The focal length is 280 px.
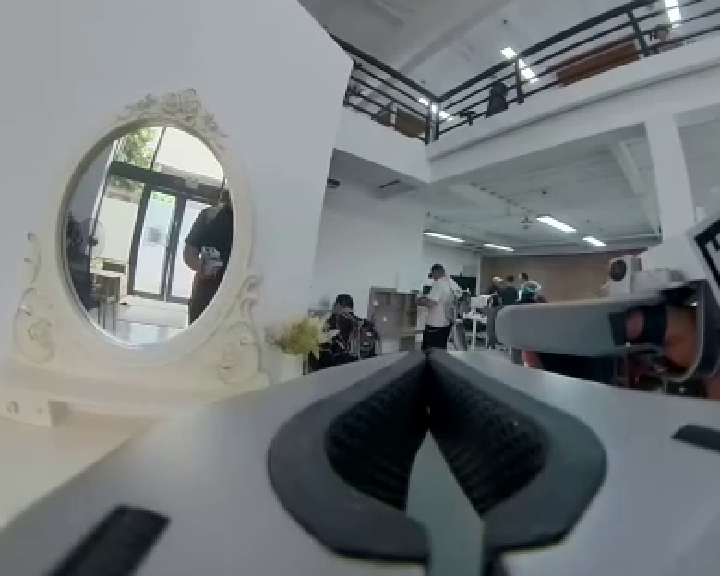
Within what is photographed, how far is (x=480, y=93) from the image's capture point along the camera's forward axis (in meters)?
2.721

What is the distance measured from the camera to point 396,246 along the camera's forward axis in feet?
13.990

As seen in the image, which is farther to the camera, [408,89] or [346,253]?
[346,253]

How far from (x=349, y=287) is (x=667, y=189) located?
3.722 m

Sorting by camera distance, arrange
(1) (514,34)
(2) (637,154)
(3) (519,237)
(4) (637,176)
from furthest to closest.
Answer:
(3) (519,237)
(1) (514,34)
(4) (637,176)
(2) (637,154)

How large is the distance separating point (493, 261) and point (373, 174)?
10.057 ft

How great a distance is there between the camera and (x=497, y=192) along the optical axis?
3491mm

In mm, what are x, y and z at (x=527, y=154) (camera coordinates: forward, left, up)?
(1998, -1487, 1183)

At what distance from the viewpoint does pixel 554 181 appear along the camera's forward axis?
2736 mm

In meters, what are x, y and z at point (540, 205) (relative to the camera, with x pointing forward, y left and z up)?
(3.541, -2.747, 1.192)

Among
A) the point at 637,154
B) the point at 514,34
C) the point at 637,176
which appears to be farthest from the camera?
the point at 514,34

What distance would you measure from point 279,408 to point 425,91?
12.792 ft

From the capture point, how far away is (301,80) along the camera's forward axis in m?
0.792

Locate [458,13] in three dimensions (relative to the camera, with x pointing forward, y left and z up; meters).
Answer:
(2.508, -1.180, 3.781)

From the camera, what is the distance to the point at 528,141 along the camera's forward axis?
6.452ft

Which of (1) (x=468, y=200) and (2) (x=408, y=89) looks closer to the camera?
(2) (x=408, y=89)

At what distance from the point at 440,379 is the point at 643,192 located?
410.0 centimetres

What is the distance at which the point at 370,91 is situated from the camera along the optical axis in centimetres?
289.6

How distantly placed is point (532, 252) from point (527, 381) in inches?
209.86

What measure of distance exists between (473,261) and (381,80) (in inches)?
133.99

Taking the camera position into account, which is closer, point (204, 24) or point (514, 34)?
point (204, 24)

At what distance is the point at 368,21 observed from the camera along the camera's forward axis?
3360 mm

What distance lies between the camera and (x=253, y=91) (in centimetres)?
71.7
